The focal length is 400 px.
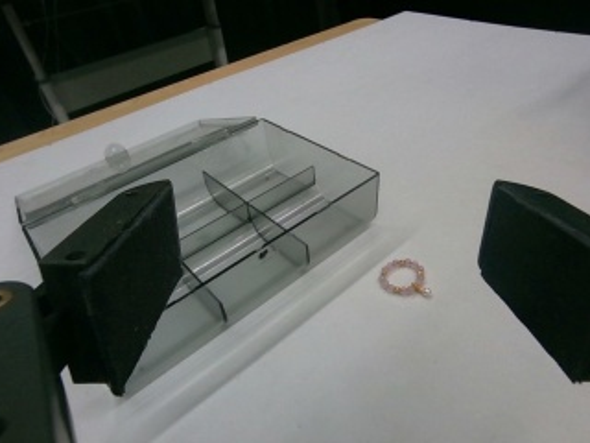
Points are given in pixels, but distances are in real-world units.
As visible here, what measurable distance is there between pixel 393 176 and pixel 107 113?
1.285ft

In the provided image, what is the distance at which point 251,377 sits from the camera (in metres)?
0.199

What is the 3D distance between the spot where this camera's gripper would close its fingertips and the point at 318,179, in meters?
0.190

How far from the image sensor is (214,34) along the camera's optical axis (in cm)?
178.9

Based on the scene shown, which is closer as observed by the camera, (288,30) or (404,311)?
(404,311)

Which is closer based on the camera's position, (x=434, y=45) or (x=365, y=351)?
(x=365, y=351)

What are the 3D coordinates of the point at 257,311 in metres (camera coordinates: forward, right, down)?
(0.231, -0.022, 0.051)

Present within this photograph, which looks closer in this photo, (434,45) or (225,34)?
(434,45)

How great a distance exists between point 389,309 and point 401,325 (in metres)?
0.012

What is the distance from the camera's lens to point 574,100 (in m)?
0.389

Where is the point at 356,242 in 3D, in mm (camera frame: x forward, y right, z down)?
(266, 41, 14)

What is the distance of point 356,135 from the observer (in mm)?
379

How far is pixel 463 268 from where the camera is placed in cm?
23.8

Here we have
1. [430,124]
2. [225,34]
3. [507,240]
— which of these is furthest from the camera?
[225,34]

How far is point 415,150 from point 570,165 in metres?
0.119

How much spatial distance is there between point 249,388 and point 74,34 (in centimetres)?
170.3

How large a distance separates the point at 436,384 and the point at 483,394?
21 millimetres

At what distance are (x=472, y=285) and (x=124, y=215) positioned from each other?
0.202m

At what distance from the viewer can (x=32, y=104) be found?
1506mm

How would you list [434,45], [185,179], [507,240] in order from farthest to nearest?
[434,45] > [185,179] > [507,240]

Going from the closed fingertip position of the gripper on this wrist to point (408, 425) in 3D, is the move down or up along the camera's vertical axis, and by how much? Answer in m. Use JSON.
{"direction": "down", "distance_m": 0.087}

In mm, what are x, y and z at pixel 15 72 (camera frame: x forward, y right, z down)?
(1425, -989, -526)

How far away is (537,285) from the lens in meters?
0.084

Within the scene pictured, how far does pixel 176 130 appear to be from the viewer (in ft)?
1.374

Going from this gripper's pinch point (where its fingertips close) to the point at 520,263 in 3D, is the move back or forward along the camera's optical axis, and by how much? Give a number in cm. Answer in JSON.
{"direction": "back", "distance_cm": 2.3}

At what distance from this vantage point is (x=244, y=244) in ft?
0.882

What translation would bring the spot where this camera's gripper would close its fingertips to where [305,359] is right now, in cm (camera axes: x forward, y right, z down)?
(9.3, -0.7, 6.8)
